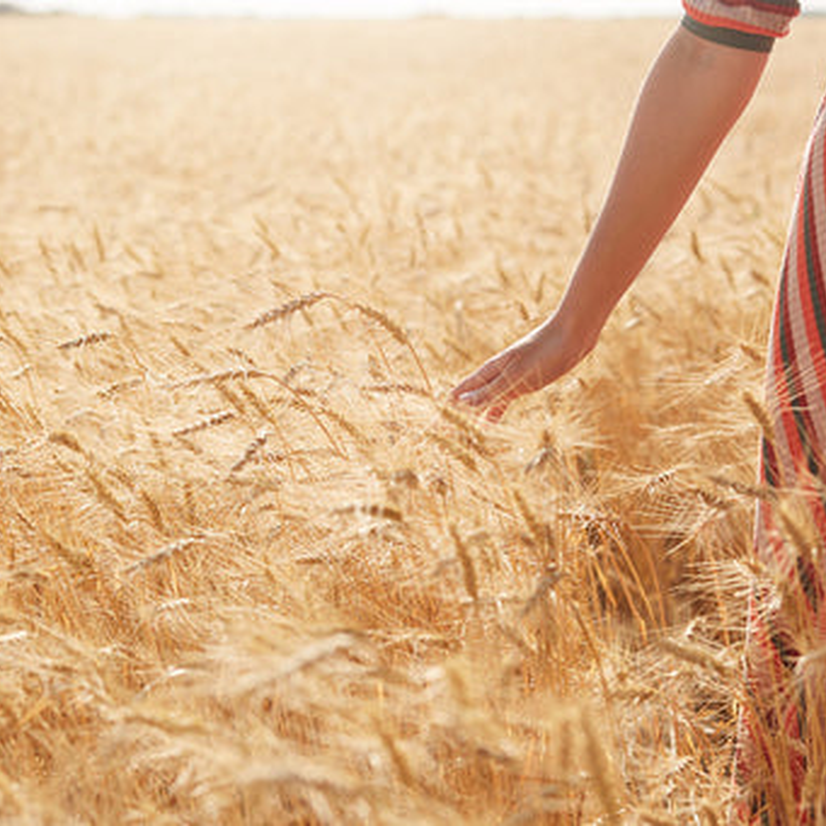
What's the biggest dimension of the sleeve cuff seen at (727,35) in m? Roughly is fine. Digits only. 0.1
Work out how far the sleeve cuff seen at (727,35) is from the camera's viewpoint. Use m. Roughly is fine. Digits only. 1.4
